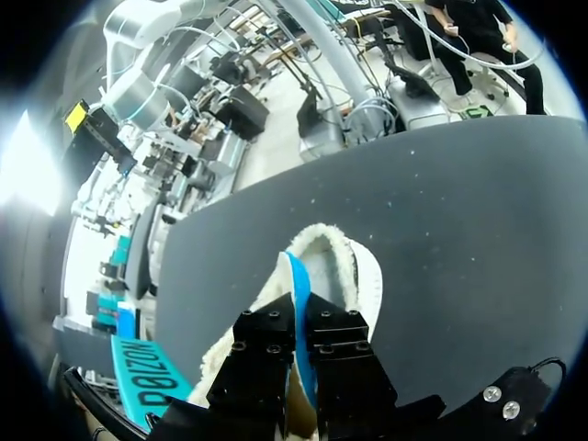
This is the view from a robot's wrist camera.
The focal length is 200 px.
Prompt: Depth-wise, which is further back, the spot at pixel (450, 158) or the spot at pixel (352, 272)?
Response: the spot at pixel (450, 158)

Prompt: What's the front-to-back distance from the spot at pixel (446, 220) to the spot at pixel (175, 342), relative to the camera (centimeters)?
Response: Approximately 18.2 cm.

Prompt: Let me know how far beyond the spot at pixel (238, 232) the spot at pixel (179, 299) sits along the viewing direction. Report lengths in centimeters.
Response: Depth difference is 5.9 cm.

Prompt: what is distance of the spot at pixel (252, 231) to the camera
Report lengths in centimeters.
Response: Maybe 27.0 cm.

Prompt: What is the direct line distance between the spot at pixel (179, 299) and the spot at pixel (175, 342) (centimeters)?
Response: 10.6 cm

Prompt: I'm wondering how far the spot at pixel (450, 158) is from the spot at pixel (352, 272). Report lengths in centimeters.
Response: 15.3 cm or so.

